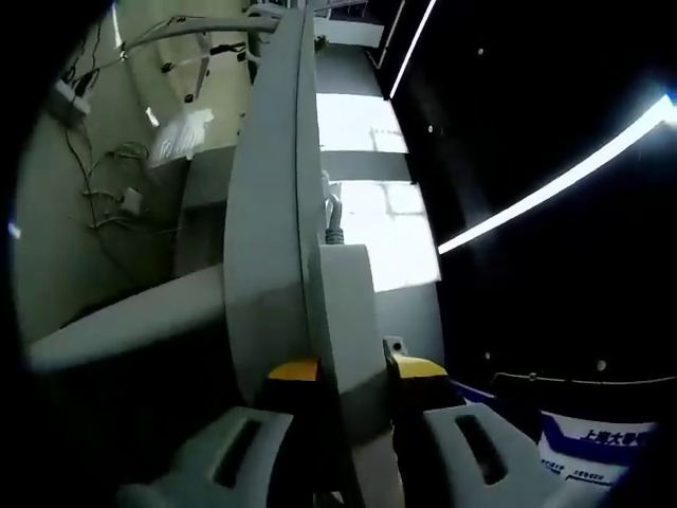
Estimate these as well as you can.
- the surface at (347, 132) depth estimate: 359 cm
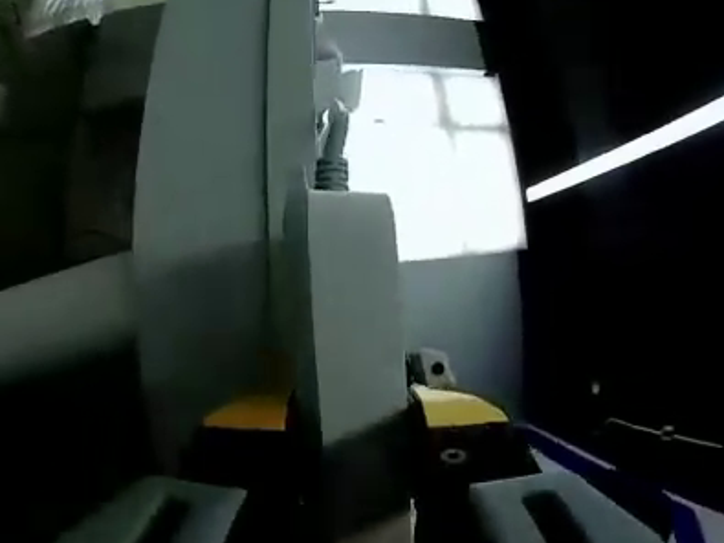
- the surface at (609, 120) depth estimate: 217 cm
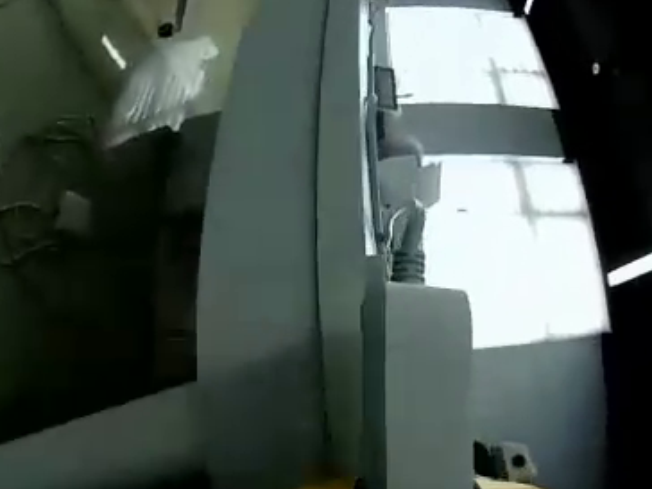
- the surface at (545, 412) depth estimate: 256 cm
